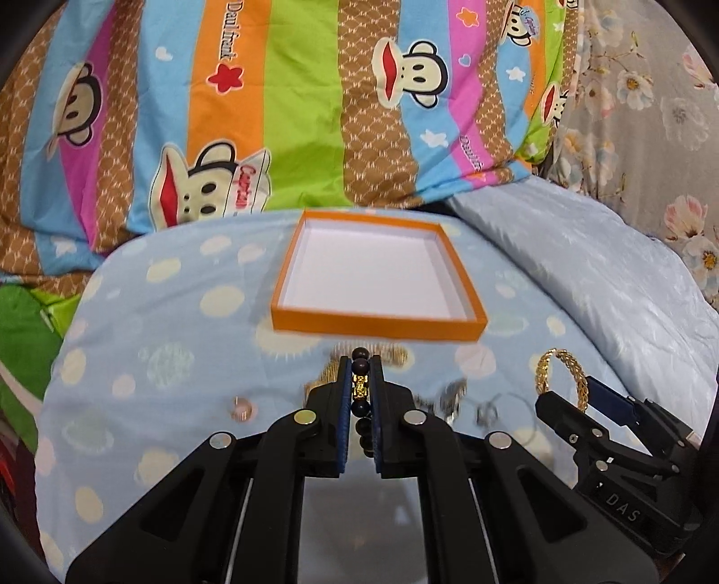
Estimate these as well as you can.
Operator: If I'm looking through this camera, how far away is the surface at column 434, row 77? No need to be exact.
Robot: Around 48 cm.
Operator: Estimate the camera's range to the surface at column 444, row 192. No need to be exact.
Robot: 50 cm or so.
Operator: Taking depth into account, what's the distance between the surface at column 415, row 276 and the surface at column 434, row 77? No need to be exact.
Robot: roughly 50 cm
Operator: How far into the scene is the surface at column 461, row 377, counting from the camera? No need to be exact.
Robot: The depth is 23 cm.
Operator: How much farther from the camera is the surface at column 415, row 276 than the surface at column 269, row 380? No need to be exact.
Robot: Just about 13 cm.
